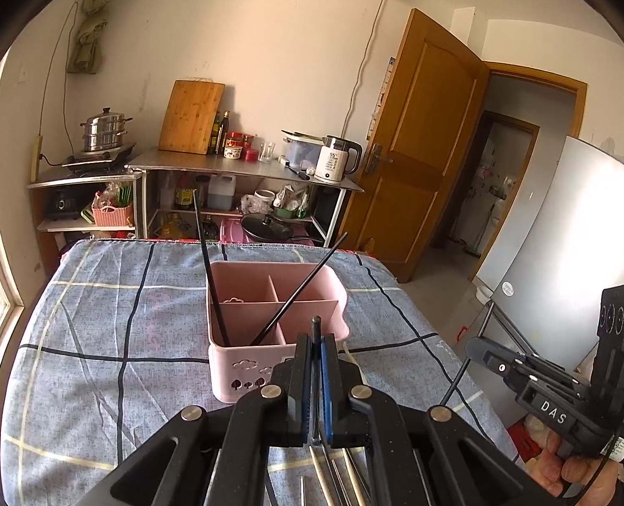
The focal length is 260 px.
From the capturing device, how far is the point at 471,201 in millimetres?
3022

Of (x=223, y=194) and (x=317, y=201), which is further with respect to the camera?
(x=317, y=201)

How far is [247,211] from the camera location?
1491mm

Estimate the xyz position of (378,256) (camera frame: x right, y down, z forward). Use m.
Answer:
(0.477, 0.019, 1.797)

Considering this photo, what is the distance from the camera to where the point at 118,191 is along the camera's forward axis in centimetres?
96.3

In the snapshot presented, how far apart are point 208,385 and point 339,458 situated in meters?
0.182

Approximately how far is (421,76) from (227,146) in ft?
3.981

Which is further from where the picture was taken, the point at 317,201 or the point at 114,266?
the point at 317,201

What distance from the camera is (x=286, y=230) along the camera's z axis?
1.422 meters

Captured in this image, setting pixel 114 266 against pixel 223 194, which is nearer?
pixel 114 266

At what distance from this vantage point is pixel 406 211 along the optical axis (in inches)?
65.13

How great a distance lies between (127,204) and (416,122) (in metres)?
1.622

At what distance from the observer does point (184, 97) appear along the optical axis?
1.135 m

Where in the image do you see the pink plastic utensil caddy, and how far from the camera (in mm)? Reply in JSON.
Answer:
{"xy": [253, 370], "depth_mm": 241}

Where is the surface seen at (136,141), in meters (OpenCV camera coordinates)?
(-1.054, -0.699, 1.177)

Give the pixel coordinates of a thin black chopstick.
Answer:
[315, 325]

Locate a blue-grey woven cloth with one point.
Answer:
[92,336]

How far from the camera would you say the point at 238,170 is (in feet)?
3.757

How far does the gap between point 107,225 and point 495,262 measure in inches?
128.47

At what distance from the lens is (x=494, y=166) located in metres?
2.840
